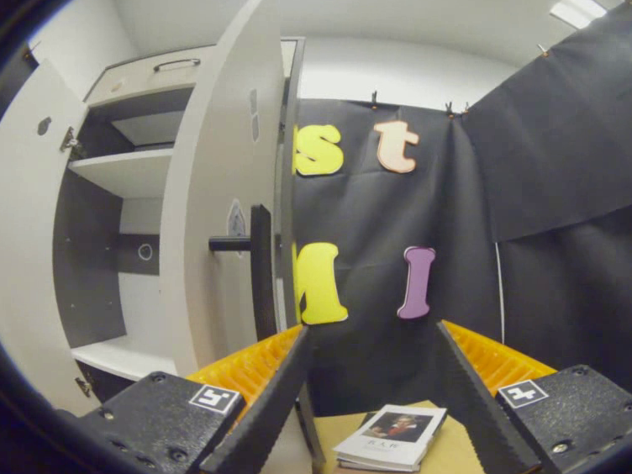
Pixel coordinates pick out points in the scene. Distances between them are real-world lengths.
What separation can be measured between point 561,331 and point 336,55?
1764 mm

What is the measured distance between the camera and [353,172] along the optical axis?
0.952m

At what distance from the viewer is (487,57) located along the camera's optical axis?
1.184 metres

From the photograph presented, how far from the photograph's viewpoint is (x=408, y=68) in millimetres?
1172

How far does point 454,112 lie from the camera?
1.085 m

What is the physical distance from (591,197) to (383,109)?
37.49 inches

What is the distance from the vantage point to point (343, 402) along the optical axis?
821 millimetres

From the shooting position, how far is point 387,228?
35.59 inches

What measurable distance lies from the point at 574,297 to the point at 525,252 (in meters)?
0.261

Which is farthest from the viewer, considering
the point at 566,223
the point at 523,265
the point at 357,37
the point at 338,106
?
the point at 357,37

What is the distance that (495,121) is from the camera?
2.708 ft

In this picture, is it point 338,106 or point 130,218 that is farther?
point 338,106

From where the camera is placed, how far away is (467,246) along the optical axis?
87.1 centimetres

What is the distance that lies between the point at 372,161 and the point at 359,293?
55.2cm

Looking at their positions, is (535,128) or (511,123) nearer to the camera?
(535,128)

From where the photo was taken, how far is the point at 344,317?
83.4 centimetres

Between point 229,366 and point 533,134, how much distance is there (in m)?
1.059

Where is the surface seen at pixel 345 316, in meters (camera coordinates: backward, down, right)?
(-0.836, 0.293, 0.089)

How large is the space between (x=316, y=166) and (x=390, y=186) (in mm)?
282

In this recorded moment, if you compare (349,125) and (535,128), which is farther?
(349,125)

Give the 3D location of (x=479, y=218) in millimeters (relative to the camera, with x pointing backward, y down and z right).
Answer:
(-879, -76, 612)

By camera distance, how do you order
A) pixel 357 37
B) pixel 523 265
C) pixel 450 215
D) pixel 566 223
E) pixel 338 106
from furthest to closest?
pixel 357 37 → pixel 338 106 → pixel 450 215 → pixel 523 265 → pixel 566 223

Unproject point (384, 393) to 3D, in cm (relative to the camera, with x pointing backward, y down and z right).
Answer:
(-83.1, 67.3, 22.4)
